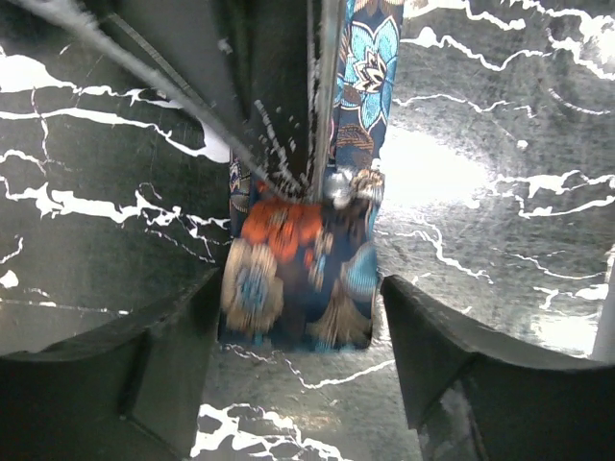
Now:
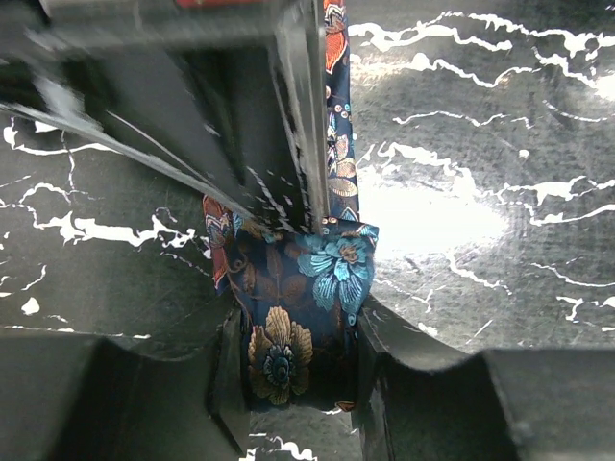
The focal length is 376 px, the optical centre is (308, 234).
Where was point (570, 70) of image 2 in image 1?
[581, 57]
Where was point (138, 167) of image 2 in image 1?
[119, 138]
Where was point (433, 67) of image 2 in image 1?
[440, 44]
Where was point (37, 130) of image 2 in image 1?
[3, 90]
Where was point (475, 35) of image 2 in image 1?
[488, 10]
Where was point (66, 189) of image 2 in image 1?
[40, 158]
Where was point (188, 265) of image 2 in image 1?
[174, 243]
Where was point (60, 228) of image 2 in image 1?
[35, 200]
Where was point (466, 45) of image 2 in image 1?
[477, 21]
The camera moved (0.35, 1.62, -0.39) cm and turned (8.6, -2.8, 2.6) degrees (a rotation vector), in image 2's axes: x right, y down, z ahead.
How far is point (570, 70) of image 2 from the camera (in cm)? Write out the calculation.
In image 1: (581, 57)
Lens distortion: small
Corrected for the turn = (581, 57) rotated by (-8.6, 2.8, -2.6) degrees = (586, 105)
Disparity in y = 105 - 70 = 35 px
Pixels from centre = 105 - 234 = -129 px
Depth = (focal length * move down - pixels from centre * move ahead) / disparity = (376 * 1.62 - (-129) * (-0.39)) / 35 = (609.12 - 50.31) / 35 = 558.81 / 35 = 16.0 cm
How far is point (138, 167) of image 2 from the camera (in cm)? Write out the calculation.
In image 1: (119, 138)
Lens distortion: small
Corrected for the turn = (119, 138) rotated by (-8.6, 2.8, -2.6) degrees = (143, 206)
Disparity in y = 206 - 167 = 39 px
Pixels from centre = 206 - 234 = -28 px
Depth = (focal length * move down - pixels from centre * move ahead) / disparity = (376 * 1.62 - (-28) * (-0.39)) / 39 = (609.12 - 10.92) / 39 = 598.2 / 39 = 15.3 cm
